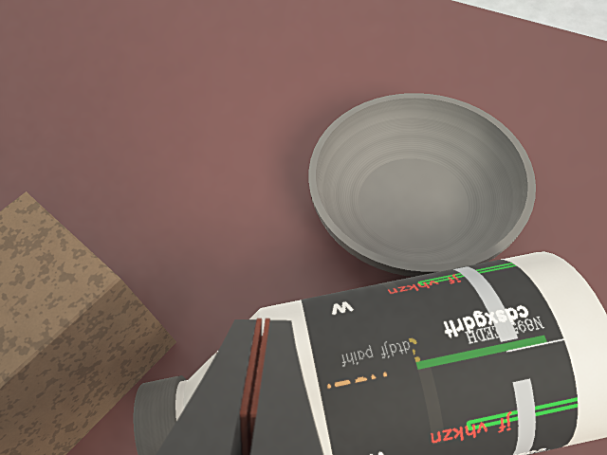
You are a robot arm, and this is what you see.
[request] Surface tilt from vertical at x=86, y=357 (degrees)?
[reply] roughly 0 deg
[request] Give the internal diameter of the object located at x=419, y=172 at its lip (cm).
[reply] roughly 9.5 cm
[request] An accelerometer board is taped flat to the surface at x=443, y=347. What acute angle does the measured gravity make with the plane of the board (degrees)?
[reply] roughly 84 deg
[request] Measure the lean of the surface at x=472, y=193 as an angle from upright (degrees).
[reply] roughly 65 deg
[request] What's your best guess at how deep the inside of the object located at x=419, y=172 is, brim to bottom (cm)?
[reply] roughly 2.3 cm
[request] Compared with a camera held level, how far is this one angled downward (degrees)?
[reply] roughly 58 deg
